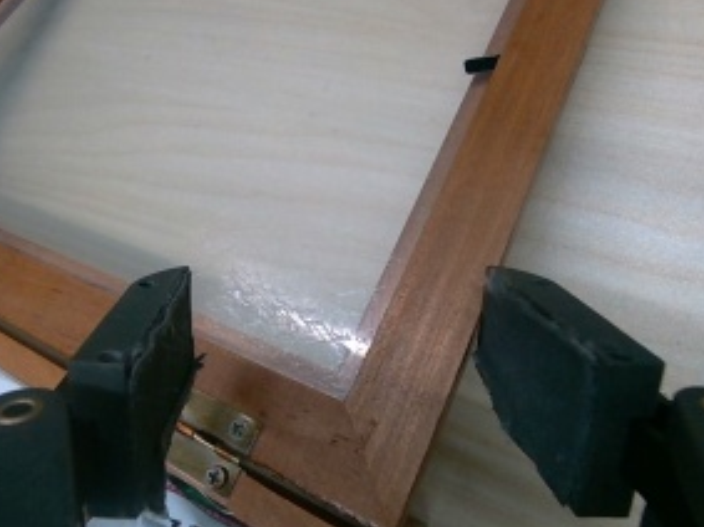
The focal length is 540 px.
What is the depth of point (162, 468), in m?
0.079
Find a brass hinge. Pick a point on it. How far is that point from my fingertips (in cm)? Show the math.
Where the fingertips would meet: pixel (332, 299), depth ≈ 11.2 cm
Brass hinge: pixel (215, 436), depth ≈ 10.8 cm
Forward = object depth − fingertip depth = 10.8 − 11.2 = -0.4 cm
Right of the fingertips ≈ -2.4 cm
Down from the fingertips ≈ 2.7 cm
Straight-line distance = √(forward² + right² + down²) = √((-0.4)² + (-2.4)² + 2.7²) = 3.6 cm
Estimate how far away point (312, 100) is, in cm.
18.9
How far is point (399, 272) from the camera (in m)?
0.116
